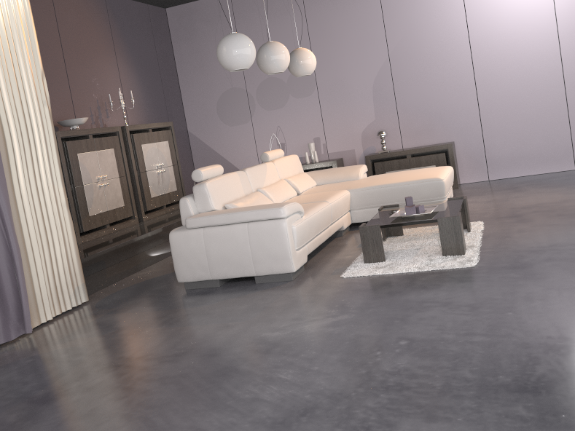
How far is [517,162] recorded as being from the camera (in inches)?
310

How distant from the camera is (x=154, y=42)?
28.2 ft

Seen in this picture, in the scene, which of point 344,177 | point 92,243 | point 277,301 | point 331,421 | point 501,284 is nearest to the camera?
point 331,421

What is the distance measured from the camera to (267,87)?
28.6 ft

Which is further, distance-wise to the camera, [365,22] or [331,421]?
[365,22]

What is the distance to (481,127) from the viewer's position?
7956mm

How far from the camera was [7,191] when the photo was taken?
4.07 metres

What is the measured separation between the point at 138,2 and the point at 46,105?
410cm

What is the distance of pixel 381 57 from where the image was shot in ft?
26.8

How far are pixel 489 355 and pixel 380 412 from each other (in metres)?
0.61

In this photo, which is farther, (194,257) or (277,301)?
(194,257)

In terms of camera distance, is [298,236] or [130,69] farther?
[130,69]

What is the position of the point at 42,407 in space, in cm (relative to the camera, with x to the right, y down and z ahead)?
(-110, 86, 294)

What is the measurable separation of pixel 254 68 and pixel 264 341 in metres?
6.01

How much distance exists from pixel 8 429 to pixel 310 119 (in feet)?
21.1

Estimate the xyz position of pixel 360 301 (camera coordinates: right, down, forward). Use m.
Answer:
(0.42, 0.50, 3.74)

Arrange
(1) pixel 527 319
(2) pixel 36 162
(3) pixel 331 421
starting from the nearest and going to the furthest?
(3) pixel 331 421
(1) pixel 527 319
(2) pixel 36 162

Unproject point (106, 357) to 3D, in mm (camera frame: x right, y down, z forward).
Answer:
(-976, 761, 3519)

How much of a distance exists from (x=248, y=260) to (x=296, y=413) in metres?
2.19

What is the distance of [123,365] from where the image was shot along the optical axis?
3.33m

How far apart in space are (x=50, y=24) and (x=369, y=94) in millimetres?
3921

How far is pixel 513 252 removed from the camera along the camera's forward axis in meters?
4.28

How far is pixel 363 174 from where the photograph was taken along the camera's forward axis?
677 cm
